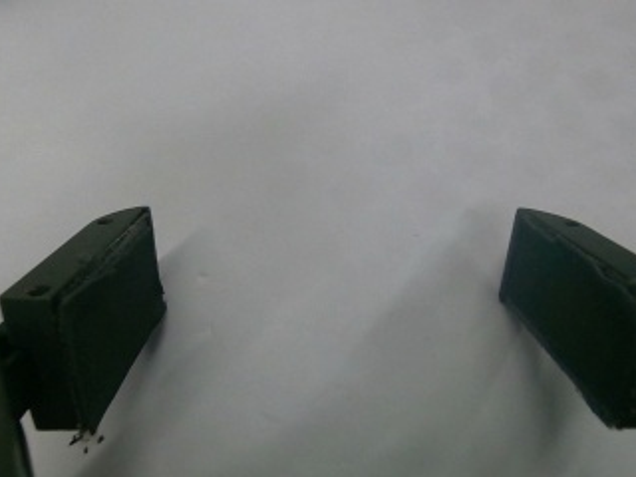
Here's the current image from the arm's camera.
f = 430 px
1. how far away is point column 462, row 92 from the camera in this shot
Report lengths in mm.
About 130 millimetres
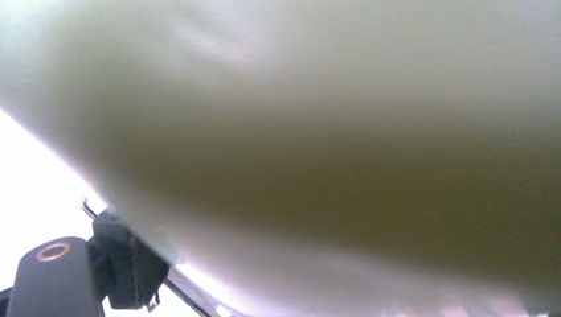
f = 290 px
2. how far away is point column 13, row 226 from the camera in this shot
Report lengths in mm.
About 249 millimetres
